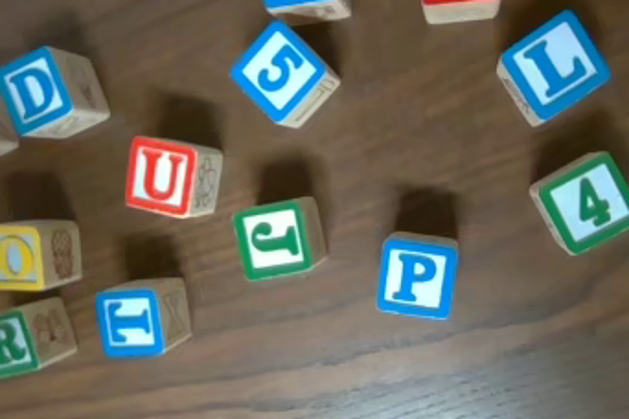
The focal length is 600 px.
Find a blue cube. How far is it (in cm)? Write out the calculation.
Pixel: (554, 68)
Endpoints: (530, 36), (575, 103)
Apparent size = √((575 - 530)² + (103 - 36)²) = 81 px
True size ≈ 3.0 cm
Distance from the camera = focal length · true size / apparent size = 600 · 3.0 / 81 = 22.2 cm
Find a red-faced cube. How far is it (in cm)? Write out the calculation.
Pixel: (173, 168)
Endpoints: (129, 171), (218, 186)
Apparent size = √((218 - 129)² + (186 - 171)²) = 90 px
True size ≈ 3.8 cm
Distance from the camera = focal length · true size / apparent size = 600 · 3.8 / 90 = 25.3 cm
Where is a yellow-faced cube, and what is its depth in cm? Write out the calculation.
Pixel: (32, 249)
Endpoints: (30, 223), (36, 291)
Apparent size = √((36 - 30)² + (291 - 223)²) = 68 px
True size ≈ 3.1 cm
Distance from the camera = focal length · true size / apparent size = 600 · 3.1 / 68 = 27.4 cm
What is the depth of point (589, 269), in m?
0.260
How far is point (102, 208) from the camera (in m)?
0.295
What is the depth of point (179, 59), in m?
0.276
